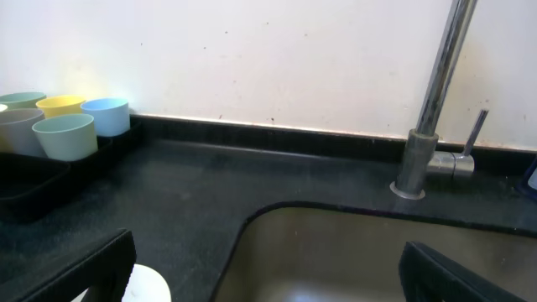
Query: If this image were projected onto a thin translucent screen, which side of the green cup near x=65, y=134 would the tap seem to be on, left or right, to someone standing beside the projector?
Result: Right.
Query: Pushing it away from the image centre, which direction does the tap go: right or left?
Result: Right.
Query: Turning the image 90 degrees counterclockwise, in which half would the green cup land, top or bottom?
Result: Bottom.
